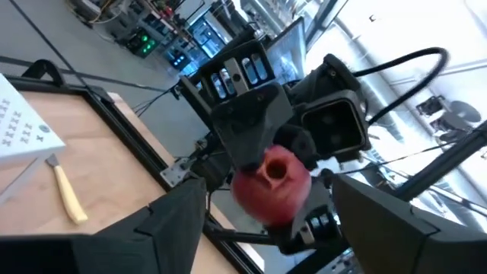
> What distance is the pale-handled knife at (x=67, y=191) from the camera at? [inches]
It's 15.1 inches away.
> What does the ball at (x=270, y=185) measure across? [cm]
4.0 centimeters, roughly.
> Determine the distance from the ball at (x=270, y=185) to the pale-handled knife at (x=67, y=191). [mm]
~393 millimeters
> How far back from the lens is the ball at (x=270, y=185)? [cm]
I'd estimate 12.7 centimeters.
